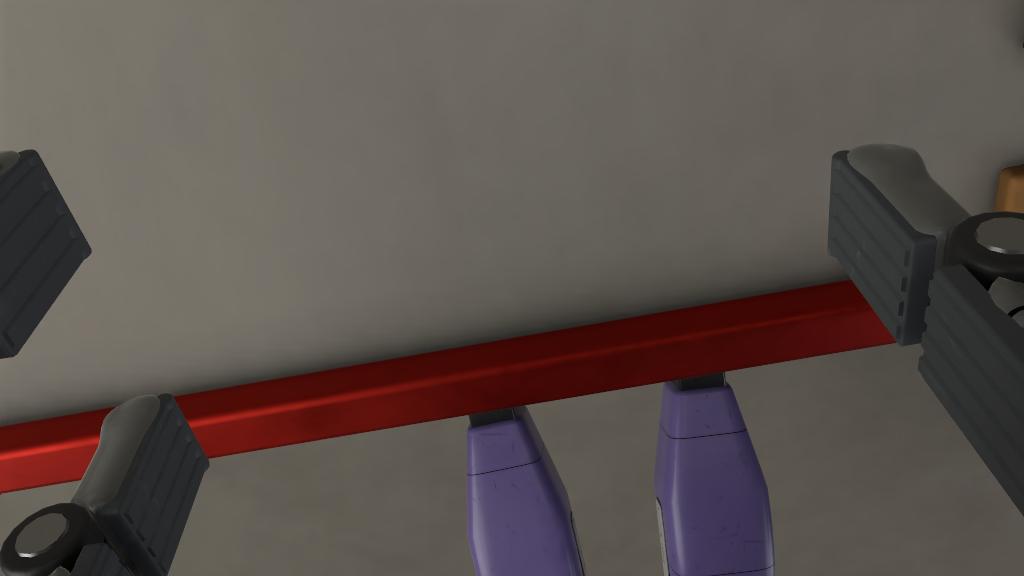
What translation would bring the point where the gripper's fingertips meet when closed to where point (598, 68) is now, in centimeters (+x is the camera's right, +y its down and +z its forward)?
(4.3, -8.7, 19.6)

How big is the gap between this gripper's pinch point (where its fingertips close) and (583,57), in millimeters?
217

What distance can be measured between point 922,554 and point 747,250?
1726mm

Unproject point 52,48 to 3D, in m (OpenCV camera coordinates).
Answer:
(-0.182, -0.095, 0.333)

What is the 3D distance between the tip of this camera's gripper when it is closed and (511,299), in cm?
26.2

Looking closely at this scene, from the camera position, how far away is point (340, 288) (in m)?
0.406

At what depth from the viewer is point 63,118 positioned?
1.148 feet

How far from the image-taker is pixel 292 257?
1.295 feet

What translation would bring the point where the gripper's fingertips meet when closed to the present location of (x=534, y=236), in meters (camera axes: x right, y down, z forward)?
(0.018, -0.020, 0.242)

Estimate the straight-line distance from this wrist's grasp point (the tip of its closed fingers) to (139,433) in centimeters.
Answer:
7.0

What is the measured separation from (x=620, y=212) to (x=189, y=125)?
7.57 inches

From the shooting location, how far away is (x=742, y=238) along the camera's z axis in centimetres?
40.3

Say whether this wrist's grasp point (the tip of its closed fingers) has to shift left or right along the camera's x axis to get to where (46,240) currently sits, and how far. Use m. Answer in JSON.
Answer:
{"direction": "left", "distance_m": 0.067}

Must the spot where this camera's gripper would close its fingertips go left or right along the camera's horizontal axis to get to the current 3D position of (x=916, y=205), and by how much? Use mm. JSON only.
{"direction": "right", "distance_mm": 67}

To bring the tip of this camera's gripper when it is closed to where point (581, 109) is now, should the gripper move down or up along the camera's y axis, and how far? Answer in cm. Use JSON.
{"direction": "up", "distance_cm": 7.2}

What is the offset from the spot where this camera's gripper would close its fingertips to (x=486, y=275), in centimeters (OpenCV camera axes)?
(-0.5, -0.2, 25.3)

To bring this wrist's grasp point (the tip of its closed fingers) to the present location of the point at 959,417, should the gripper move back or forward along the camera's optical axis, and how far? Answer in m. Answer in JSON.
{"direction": "back", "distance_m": 0.040}

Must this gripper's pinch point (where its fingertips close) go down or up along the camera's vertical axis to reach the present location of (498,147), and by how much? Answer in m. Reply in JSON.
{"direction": "up", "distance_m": 0.057}

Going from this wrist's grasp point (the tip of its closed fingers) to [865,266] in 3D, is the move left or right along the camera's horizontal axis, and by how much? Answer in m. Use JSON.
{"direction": "right", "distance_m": 0.065}

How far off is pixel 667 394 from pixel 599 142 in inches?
20.56
